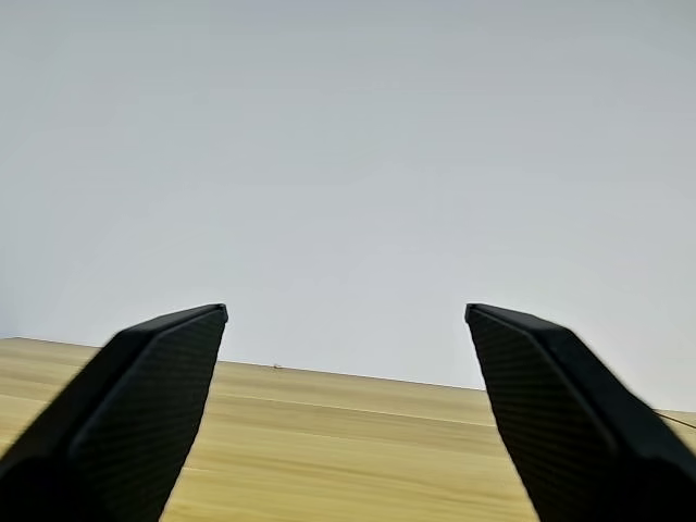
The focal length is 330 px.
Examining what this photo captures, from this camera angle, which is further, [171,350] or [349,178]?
[349,178]

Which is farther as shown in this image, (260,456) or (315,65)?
(315,65)

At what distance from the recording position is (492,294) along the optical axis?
669 mm

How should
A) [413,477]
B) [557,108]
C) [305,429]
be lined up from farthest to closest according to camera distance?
[557,108], [305,429], [413,477]

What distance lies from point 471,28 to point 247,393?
785 millimetres

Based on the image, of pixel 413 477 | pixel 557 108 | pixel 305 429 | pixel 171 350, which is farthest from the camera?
pixel 557 108

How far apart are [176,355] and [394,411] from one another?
508mm

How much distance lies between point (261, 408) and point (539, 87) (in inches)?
30.05

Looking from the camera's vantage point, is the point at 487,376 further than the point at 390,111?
No

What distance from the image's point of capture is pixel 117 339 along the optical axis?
0.220ft

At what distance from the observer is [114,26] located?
2.240 ft

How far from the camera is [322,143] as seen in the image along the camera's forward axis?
2.207 ft

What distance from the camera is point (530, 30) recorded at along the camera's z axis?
0.62 metres

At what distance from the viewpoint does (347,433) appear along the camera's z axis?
44.2cm

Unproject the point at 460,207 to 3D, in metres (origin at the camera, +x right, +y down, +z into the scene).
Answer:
(0.225, -0.150, 0.661)

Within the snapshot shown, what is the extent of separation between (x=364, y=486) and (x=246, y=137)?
65.7 centimetres

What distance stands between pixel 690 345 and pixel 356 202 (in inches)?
28.42

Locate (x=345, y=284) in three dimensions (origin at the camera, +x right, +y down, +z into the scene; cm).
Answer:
(-0.6, 0.5, 69.9)

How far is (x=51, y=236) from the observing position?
748 mm

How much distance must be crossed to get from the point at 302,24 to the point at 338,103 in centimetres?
16.6

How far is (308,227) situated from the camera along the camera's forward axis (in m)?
0.69

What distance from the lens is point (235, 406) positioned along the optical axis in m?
0.50

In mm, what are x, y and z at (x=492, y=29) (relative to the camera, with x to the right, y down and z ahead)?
(271, -476, 621)
